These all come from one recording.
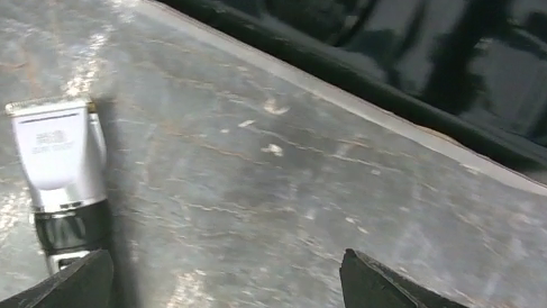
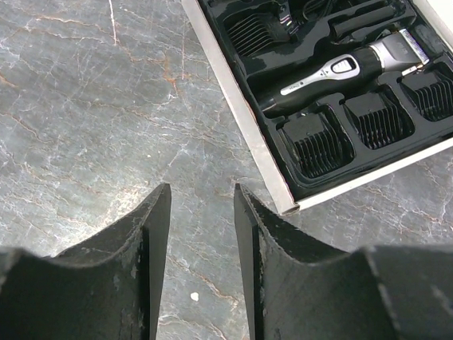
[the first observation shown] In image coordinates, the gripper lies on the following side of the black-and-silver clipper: right.
